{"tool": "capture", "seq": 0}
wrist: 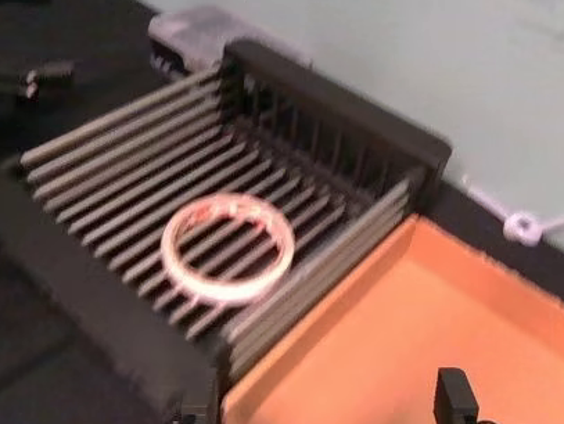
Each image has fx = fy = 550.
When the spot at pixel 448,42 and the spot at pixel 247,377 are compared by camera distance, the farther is the spot at pixel 448,42.
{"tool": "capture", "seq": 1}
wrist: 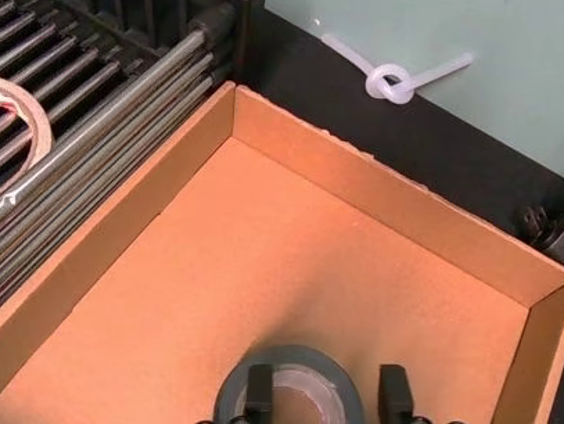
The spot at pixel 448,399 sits 24.7 cm from the camera.
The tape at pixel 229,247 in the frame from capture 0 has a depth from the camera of 40.5 cm.
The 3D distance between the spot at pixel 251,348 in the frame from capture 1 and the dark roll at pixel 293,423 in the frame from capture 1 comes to 3.8 cm.
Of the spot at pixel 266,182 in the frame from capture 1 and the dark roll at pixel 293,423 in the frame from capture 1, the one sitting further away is the spot at pixel 266,182 in the frame from capture 1.
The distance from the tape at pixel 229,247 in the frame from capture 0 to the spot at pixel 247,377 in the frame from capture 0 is 12.6 cm.
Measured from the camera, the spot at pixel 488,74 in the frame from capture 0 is 41.9 cm away.
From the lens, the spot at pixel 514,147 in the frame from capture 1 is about 33.4 cm away.
